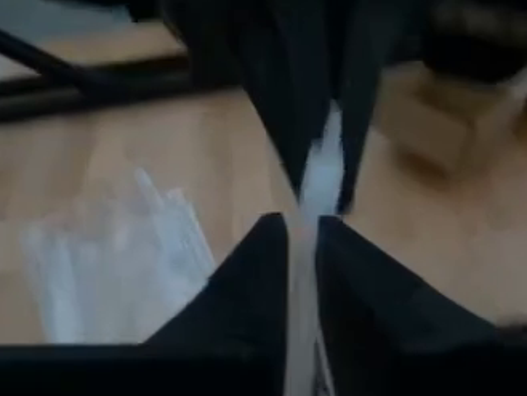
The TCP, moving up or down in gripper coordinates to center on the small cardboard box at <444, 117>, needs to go 84mm down.
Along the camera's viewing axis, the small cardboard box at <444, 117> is 466mm out.
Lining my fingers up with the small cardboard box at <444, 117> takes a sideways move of 167mm to the right.
